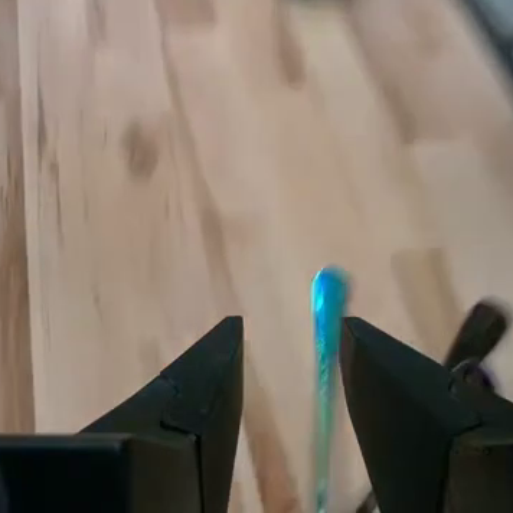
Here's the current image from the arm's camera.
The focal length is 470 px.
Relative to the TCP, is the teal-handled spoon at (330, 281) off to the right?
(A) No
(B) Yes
(B)
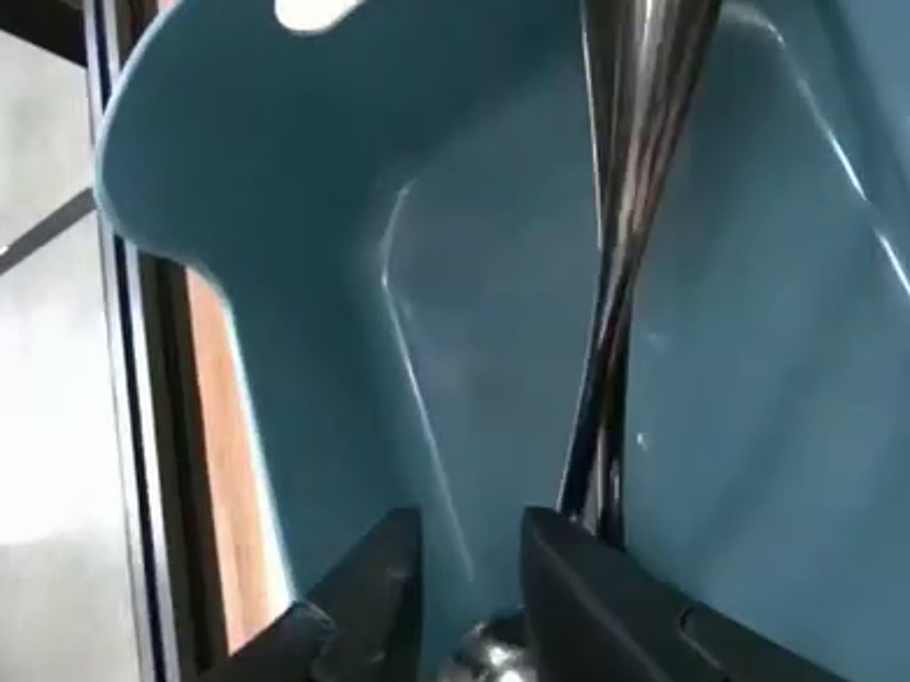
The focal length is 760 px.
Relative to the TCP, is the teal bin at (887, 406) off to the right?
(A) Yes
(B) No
(A)
